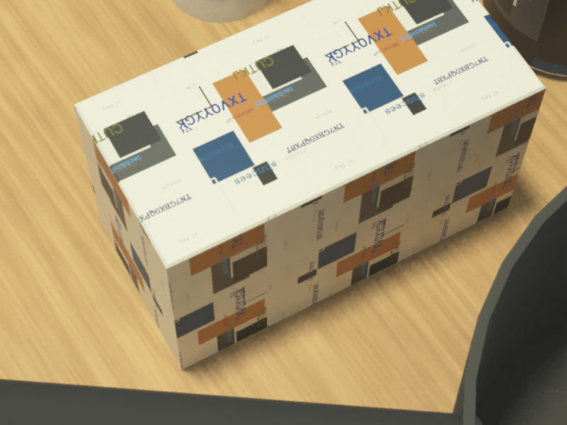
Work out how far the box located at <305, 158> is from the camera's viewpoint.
It's roughly 41.4 cm from the lens.
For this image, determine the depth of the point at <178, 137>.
Estimated at 41.8 cm.
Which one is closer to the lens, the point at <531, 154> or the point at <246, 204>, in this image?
I'd say the point at <246, 204>.
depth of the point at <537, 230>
The point at <537, 230> sits about 36.4 cm away.
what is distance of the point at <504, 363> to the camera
Roughly 45.6 cm.
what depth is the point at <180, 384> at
Estimated at 46.4 cm.
